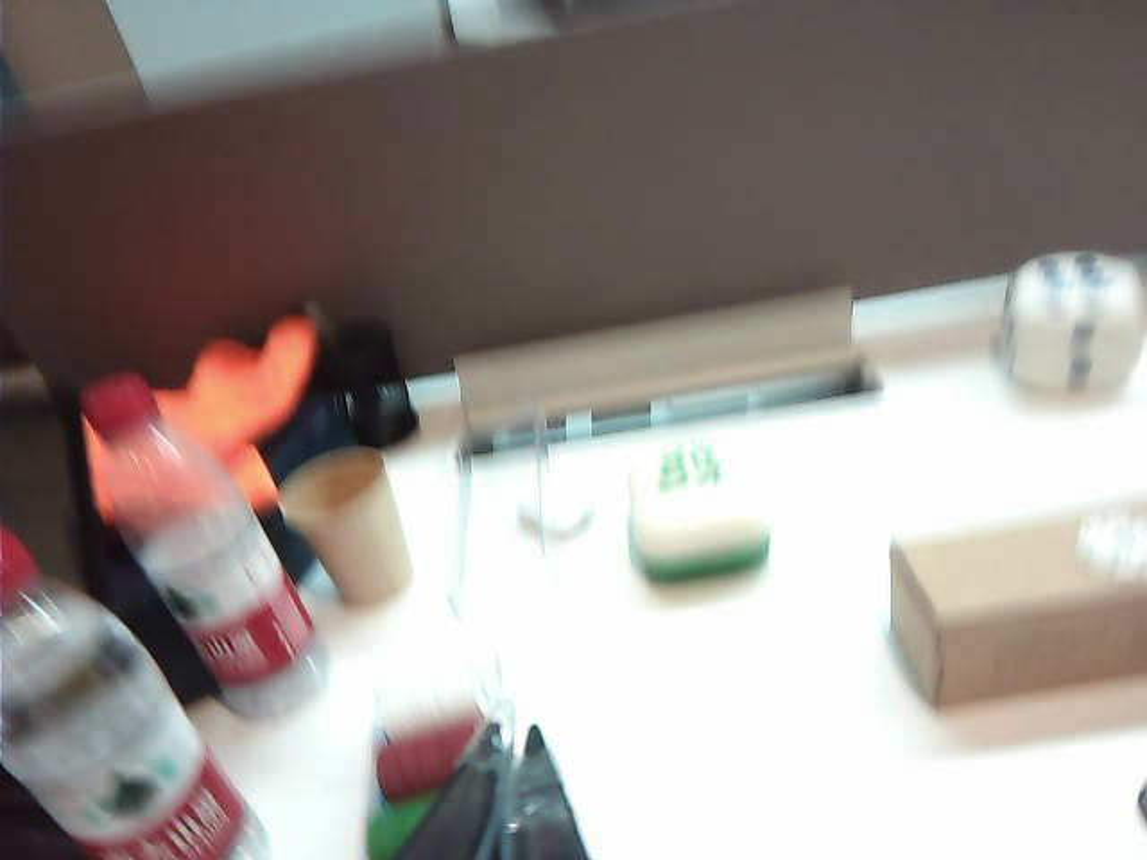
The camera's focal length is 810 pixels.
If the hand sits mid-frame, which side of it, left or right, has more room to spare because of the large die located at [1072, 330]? left
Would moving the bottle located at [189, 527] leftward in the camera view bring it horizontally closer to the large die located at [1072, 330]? no
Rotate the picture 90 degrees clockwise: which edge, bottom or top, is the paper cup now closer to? top
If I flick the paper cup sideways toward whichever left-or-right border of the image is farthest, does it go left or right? right
